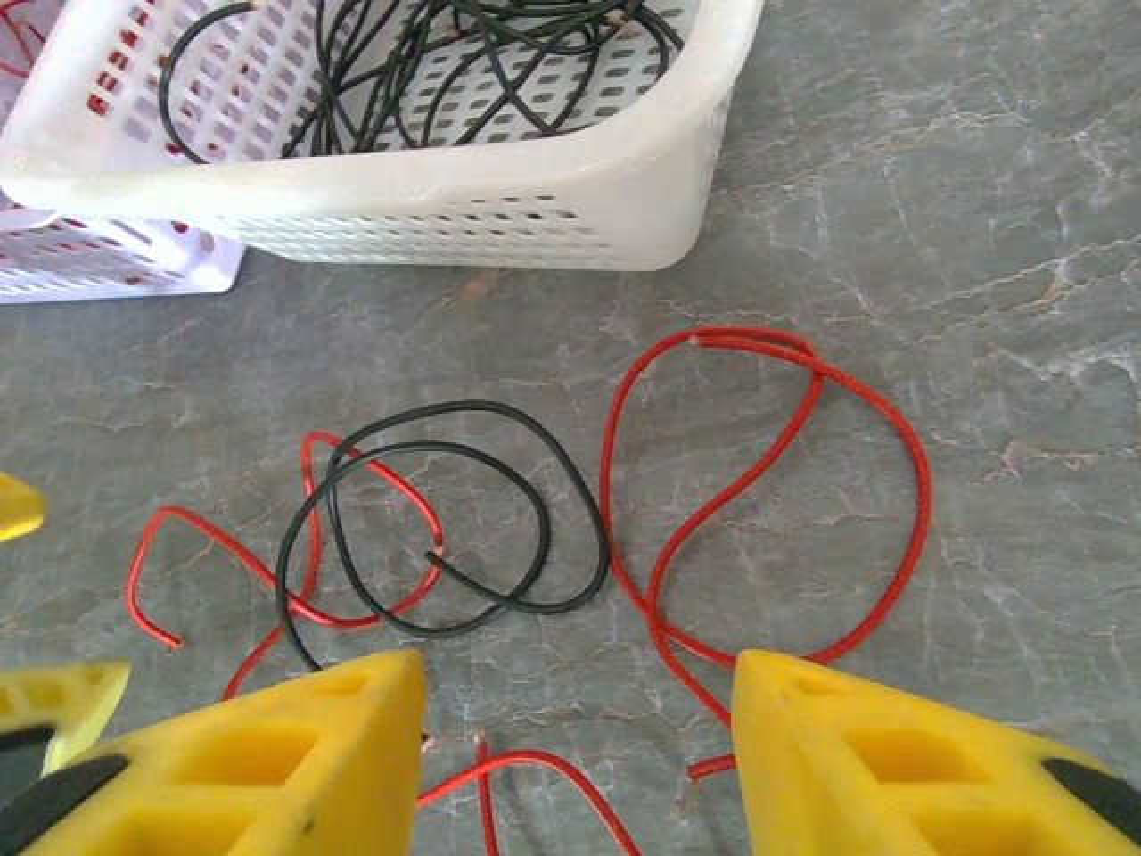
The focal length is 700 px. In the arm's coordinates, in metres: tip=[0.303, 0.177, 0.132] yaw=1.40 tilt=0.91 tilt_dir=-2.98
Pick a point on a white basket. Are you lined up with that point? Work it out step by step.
White basket: pixel (61, 147)
Spot straight below the gripper: (746, 695)
Offset right in the picture ≈ -0.207 m
Offset up in the picture ≈ 0.184 m
Picture right, in the arm's axes = (cos(yaw), sin(yaw)) = (cos(1.40), sin(1.40)) = (0.170, 0.985)
Picture up, in the arm's axes = (-sin(yaw), cos(yaw)) = (-0.985, 0.170)
Move = offset right * picture right + offset up * picture up = -0.207 * (0.170, 0.985) + 0.184 * (-0.985, 0.170) = (-0.216, -0.173) m
New position = tip + move = (0.303, 0.177) + (-0.216, -0.173) = (0.087, 0.004) m
Length of the move = sqrt((-0.216)^2 + (-0.173)^2) = 0.277 m
Lined up (within 0.02 m)? 0.277 >= 0.02, so no
